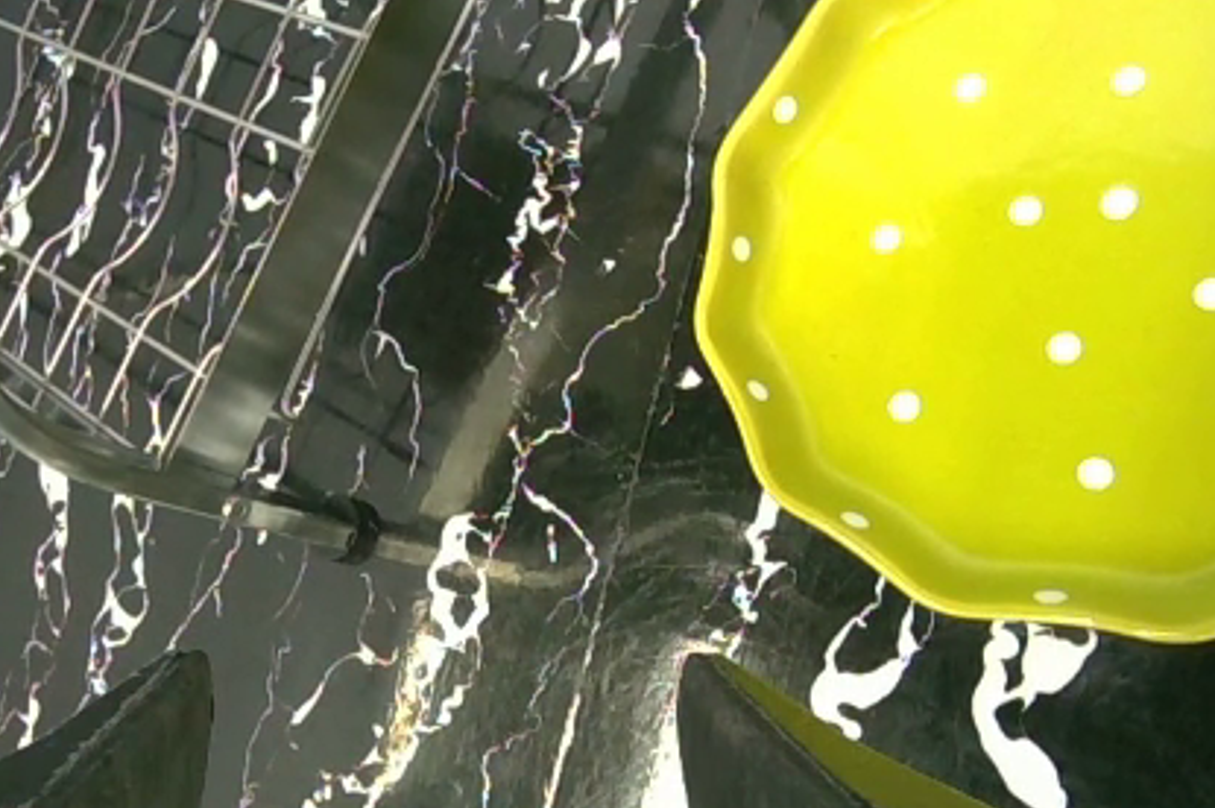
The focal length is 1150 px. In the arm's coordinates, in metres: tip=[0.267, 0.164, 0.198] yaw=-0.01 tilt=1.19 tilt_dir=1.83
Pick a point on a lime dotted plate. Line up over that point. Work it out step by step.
Lime dotted plate: at (1037, 311)
Spot straight below the gripper: (843, 743)
Gap right in the picture ≈ 0.060 m
Gap up in the picture ≈ 0.102 m
Picture right, in the arm's axes = (cos(yaw), sin(yaw)) = (cos(-0.01), sin(-0.01)) = (1.000, -0.010)
Picture up, in the arm's axes = (-sin(yaw), cos(yaw)) = (0.010, 1.000)
Move = gap right × picture right + gap up × picture up = 0.060 × (1.000, -0.010) + 0.102 × (0.010, 1.000) = (0.061, 0.101) m
Goal = tip + move = (0.267, 0.164) + (0.061, 0.101) = (0.328, 0.265) m
Length of the move = √(0.061² + 0.101²) = 0.118 m
Already lined up (within 0.02 m)? 0.118 ≥ 0.02, so no
